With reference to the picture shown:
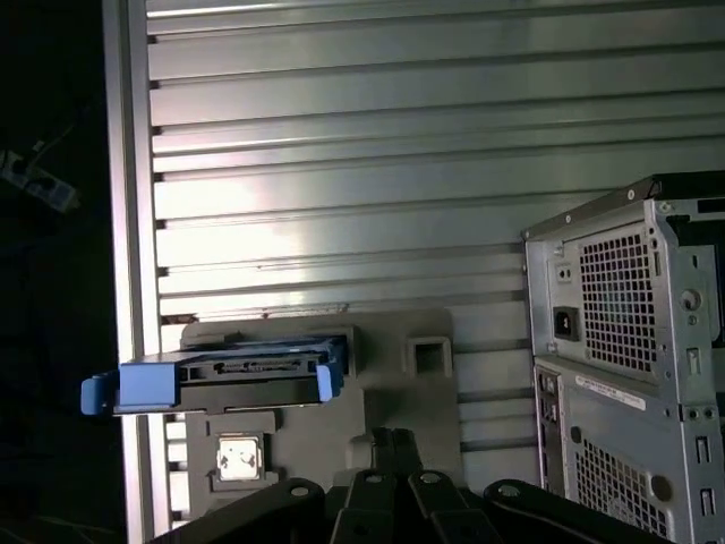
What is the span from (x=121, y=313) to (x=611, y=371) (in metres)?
0.363

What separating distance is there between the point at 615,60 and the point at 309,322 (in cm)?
33.9

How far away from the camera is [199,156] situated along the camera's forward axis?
37.3 cm

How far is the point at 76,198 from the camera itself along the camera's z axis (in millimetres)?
1193

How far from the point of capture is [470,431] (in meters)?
0.362

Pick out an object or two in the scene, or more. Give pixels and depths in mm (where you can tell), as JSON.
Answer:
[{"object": "ribbed table", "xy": [341, 170], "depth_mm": 372}, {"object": "grey holder", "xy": [421, 329]}, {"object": "disk", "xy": [228, 380], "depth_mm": 211}]

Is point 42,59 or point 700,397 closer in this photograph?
point 700,397

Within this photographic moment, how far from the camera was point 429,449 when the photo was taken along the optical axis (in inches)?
14.03

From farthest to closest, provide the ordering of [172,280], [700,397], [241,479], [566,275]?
[172,280] > [241,479] > [566,275] > [700,397]

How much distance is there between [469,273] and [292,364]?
0.203 meters

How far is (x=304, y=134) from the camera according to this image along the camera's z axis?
374mm

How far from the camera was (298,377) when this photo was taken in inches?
8.26

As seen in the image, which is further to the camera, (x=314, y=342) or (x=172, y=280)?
(x=172, y=280)

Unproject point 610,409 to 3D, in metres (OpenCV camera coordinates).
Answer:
(0.138, 0.074, 0.248)

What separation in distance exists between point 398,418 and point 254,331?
0.135 m

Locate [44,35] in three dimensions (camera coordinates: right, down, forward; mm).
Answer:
(-870, -663, 1214)

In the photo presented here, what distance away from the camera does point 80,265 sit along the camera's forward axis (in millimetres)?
1185

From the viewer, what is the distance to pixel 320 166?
372mm
